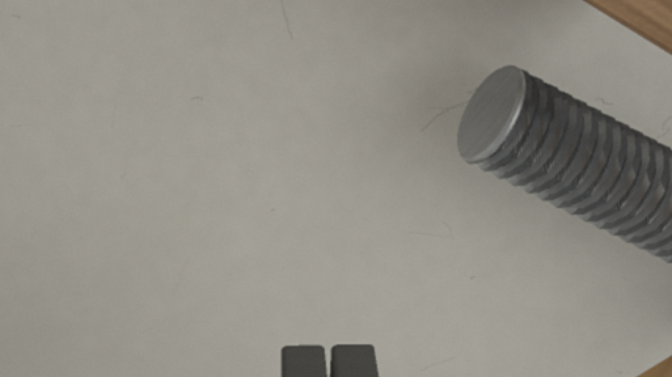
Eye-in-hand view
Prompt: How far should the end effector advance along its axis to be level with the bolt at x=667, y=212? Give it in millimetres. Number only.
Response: 27

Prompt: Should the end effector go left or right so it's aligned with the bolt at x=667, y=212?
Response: right

